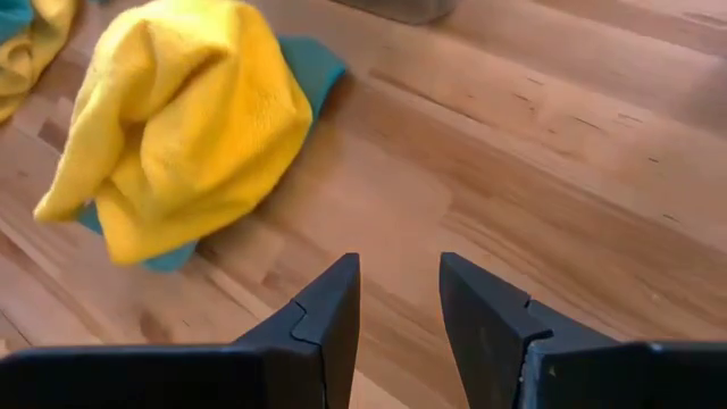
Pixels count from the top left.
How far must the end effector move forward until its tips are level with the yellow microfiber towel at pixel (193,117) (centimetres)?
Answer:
10.9
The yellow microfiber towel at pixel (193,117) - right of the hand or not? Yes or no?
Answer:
no
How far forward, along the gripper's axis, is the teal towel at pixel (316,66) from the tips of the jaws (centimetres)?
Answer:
18.0
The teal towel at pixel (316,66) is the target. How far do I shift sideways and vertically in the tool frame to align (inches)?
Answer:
left 1.9, then up 2.2
